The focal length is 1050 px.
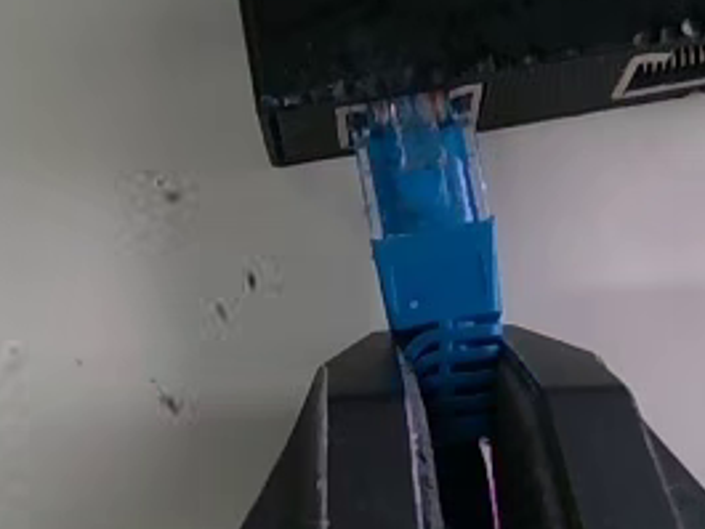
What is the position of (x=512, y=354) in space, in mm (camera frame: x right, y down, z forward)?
(14, 8, 90)

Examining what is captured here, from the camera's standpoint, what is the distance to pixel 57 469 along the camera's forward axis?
0.348 feet

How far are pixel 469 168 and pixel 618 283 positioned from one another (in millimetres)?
25

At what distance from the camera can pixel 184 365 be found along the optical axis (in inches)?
4.22

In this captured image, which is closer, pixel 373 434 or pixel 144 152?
pixel 373 434

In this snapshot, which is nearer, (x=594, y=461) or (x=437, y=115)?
(x=594, y=461)

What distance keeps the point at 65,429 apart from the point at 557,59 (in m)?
0.060

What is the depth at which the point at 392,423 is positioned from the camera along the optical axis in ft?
0.266

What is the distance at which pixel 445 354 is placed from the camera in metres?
0.093

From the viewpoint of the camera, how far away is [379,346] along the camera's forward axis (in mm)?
94

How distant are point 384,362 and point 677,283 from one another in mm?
35

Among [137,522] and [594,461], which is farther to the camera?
[137,522]

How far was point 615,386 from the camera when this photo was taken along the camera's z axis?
8.4 centimetres

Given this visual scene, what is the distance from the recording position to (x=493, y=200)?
10.9cm

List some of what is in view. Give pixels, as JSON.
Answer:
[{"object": "blue Ethernet cable", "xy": [434, 275]}]

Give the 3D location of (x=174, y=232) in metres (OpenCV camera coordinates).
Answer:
(-0.018, -0.003, 0.109)

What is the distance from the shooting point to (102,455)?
0.106 m

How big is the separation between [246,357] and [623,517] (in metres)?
0.049
